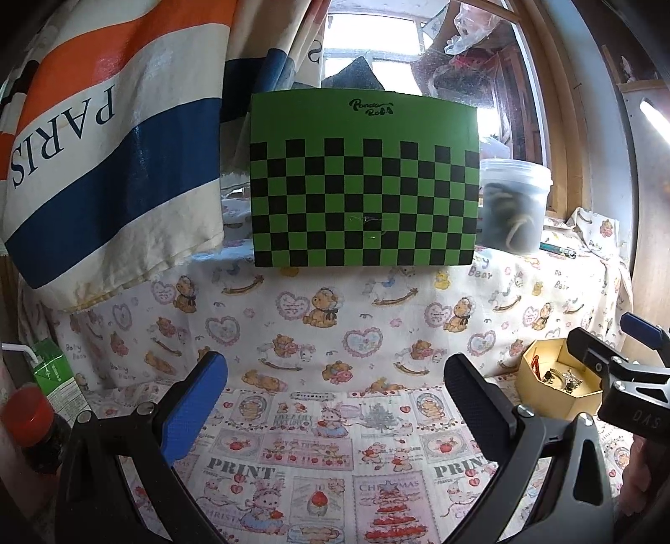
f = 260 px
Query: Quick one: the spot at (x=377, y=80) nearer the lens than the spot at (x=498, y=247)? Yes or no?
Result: no
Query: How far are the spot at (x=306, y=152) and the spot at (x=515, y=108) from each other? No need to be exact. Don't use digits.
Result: one hundred two centimetres
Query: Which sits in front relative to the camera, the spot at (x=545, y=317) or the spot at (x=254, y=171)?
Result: the spot at (x=254, y=171)
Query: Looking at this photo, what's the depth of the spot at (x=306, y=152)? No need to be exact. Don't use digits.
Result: sixteen centimetres
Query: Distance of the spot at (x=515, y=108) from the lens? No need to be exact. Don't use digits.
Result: sixty-two centimetres
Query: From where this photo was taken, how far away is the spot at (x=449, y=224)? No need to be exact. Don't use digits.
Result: eighteen centimetres
